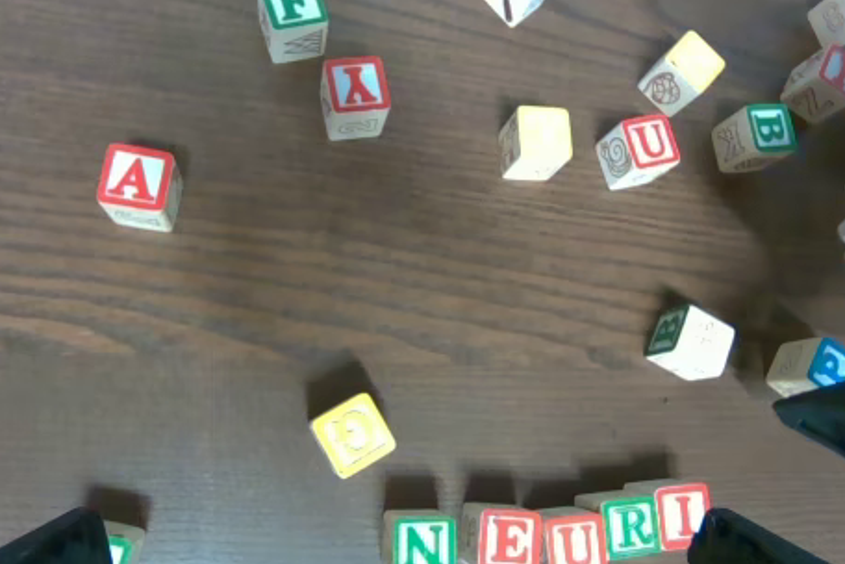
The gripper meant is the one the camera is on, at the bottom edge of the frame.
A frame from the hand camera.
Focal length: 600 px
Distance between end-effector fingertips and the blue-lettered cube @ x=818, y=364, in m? 0.334 m.
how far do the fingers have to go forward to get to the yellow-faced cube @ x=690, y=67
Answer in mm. The yellow-faced cube @ x=690, y=67 is 309 mm ahead.
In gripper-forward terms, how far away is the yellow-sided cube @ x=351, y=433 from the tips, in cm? Estimated 15.8 cm.
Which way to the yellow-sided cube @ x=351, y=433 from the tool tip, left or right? That's left.
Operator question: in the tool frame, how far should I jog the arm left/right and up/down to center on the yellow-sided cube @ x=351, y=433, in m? It's 0.020 m to the left and 0.092 m down.
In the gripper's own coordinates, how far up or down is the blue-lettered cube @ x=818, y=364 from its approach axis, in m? Shift 0.090 m down.
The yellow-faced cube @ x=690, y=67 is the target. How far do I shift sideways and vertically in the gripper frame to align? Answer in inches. To line the gripper up with the yellow-faced cube @ x=690, y=67 in its own frame, it should move 6.8 in to the right and 2.2 in up.
